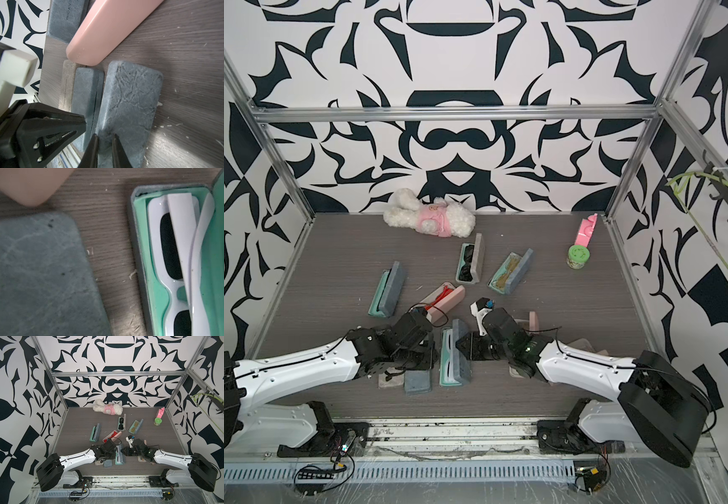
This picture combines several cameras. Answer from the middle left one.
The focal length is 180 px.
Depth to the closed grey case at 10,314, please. 3.5 inches
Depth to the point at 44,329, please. 3.6 inches
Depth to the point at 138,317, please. 5.2 inches
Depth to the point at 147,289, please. 4.4 inches
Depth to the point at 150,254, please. 4.3 inches
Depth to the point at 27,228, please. 3.6 inches
